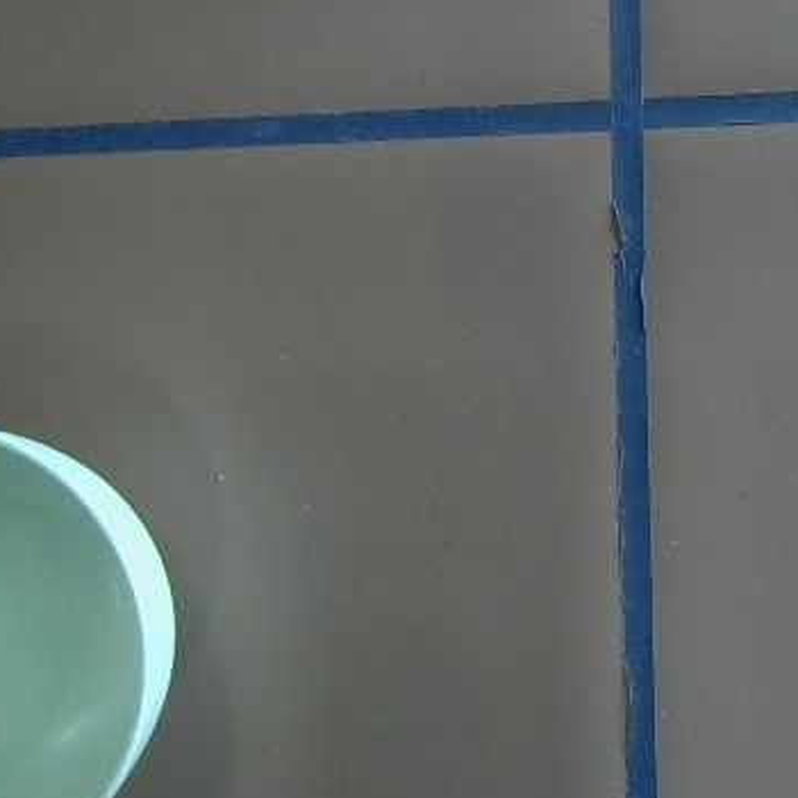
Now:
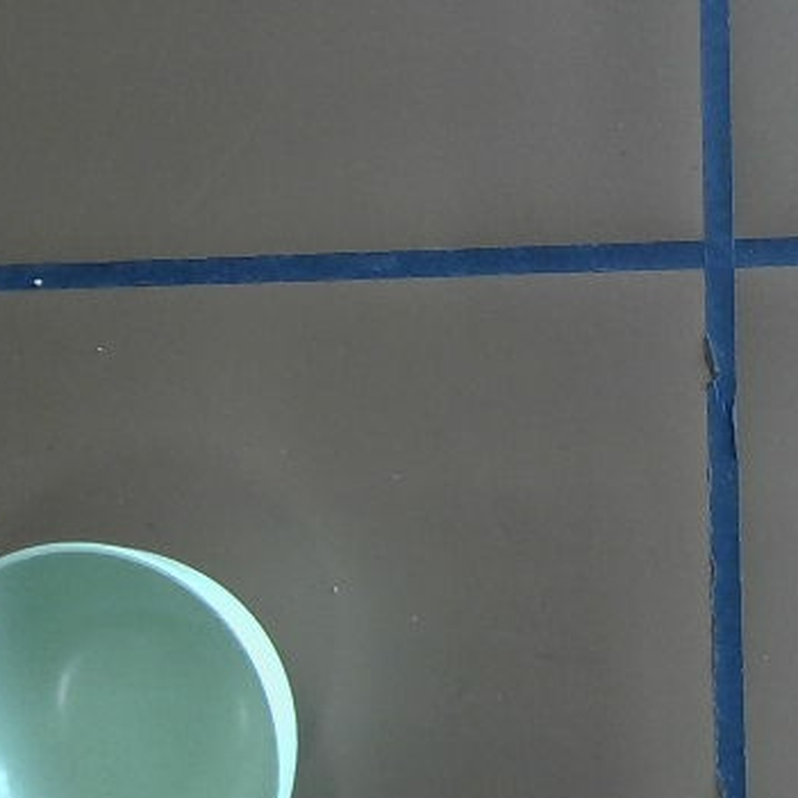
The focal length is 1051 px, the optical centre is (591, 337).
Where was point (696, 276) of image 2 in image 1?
[602, 139]
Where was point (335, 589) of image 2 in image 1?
[220, 477]
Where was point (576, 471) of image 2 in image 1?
[474, 349]
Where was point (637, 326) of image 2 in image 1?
[539, 193]
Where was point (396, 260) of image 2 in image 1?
[280, 124]
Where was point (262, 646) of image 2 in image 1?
[135, 533]
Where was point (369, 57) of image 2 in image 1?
out of view
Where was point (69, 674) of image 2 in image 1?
out of view
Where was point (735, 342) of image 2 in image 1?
[643, 209]
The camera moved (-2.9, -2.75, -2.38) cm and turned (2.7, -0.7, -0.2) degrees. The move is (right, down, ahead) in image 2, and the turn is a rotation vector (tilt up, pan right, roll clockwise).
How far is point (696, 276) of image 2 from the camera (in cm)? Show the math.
In image 1: (602, 139)
Lens distortion: small
Without the rotation = (602, 139) rotated by (-2.7, 0.7, 0.2) degrees = (615, 190)
Disparity in y = 190 - 276 = -86 px
Pixels from centre = 190 - 337 = -147 px
Depth = (focal length × move down - pixels from centre × move ahead) / disparity = (1051 × (-2.75) - (-147) × (-2.38)) / (-86) = (-2890.25 - 349.86) / (-86) = -3240.11 / (-86) = 37.7 cm
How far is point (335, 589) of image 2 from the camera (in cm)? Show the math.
In image 1: (220, 477)
Lens distortion: small
Without the rotation = (220, 477) rotated by (-2.7, 0.7, 0.2) degrees = (231, 526)
Disparity in x = 231 - 335 = -104 px
Pixels from centre = 231 - 591 = -360 px
Depth = (focal length × move right - pixels from centre × move ahead) / disparity = (1051 × (-2.9) - (-360) × (-2.38)) / (-104) = (-3047.9 - 856.8) / (-104) = -3904.7 / (-104) = 37.5 cm
